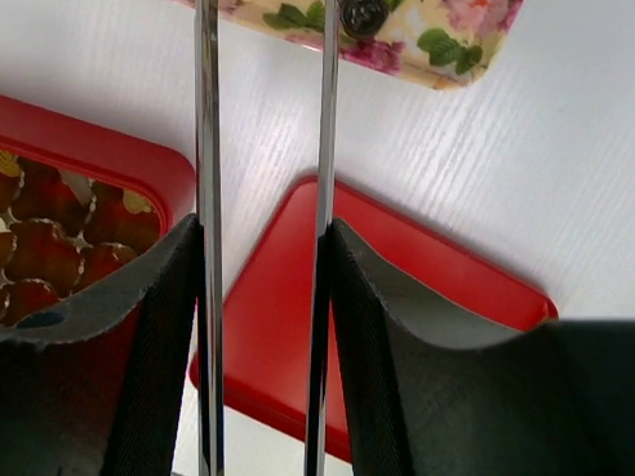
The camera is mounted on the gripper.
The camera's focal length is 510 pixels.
To hold on to the part of the red box @ (3, 204) with a single half-width crop, which side should I cut away, right or left?
1. right
2. left
1.
Suppose the planner flips the frame vertically. Which side, left or right, holds the red box @ (3, 204)?
1. right
2. left
2.
